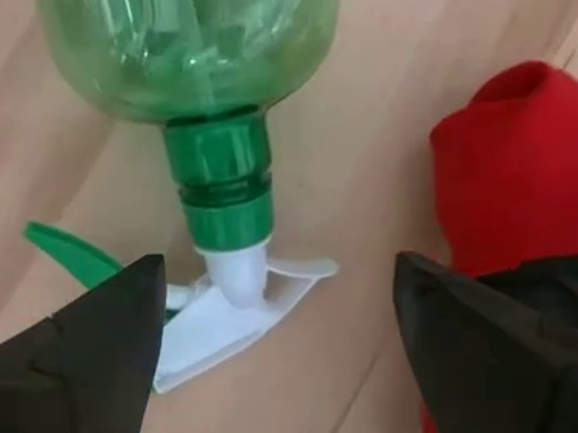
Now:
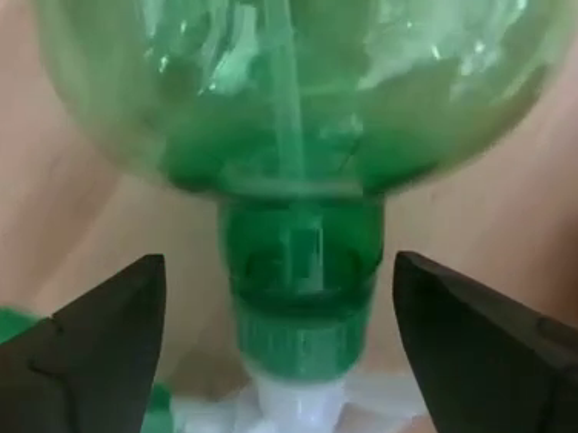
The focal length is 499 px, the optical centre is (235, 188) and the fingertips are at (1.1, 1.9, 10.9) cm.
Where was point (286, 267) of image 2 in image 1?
[209, 167]
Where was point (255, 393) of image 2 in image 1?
[206, 268]
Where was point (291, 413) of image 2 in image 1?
[228, 277]
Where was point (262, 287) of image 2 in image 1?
[195, 186]
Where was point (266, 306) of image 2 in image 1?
[199, 200]
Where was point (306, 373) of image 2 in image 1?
[233, 244]
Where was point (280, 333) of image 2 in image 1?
[210, 216]
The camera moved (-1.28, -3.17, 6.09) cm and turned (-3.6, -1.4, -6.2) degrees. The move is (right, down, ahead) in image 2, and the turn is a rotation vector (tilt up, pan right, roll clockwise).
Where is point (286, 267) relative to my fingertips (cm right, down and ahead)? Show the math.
Match in image 1: (209, 167)
Lens distortion: small
With the camera's turn undone = (209, 167) rotated by (3.6, 1.4, 6.2) degrees = (225, 134)
Shift in y = 134 - 267 = -133 px
Pixels from centre = 134 - 188 = -54 px
Depth = (focal length × move down - pixels from centre × move ahead) / shift = (499 × (-3.17) - (-54) × 6.09) / (-133) = (-1581.83 - (-328.86)) / (-133) = -1252.97 / (-133) = 9.4 cm
Right of the camera = (x - centre x) × depth / focal length = (286 - 235) × 9.4 / 499 = 1.0 cm
Down from the camera = (y - centre y) × depth / focal length = (267 - 188) × 9.4 / 499 = 1.5 cm
From the fingertips = (right, down, depth) - fingertips = (1.0, 1.5, 9.4) - (1.1, 1.9, 10.9) = (-0.1, -0.4, -1.5) cm
Would the fingertips close on that exact spot? yes
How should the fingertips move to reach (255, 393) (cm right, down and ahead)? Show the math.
Match in image 1: (206, 268)
Lens distortion: small
With the camera's turn undone = (206, 268) rotated by (3.6, 1.4, 6.2) degrees = (212, 233)
Shift in y = 233 - 393 = -160 px
Pixels from centre = 233 - 188 = 45 px
Depth = (focal length × move down - pixels from centre × move ahead) / shift = (499 × (-3.17) - 45 × 6.09) / (-160) = (-1581.83 - 274.05) / (-160) = -1855.88 / (-160) = 11.6 cm
Right of the camera = (x - centre x) × depth / focal length = (255 - 235) × 11.6 / 499 = 0.5 cm
Down from the camera = (y - centre y) × depth / focal length = (393 - 188) × 11.6 / 499 = 4.8 cm
From the fingertips = (right, down, depth) - fingertips = (0.5, 4.8, 11.6) - (1.1, 1.9, 10.9) = (-0.6, 2.9, 0.7) cm
Would the fingertips close on that exact spot? no
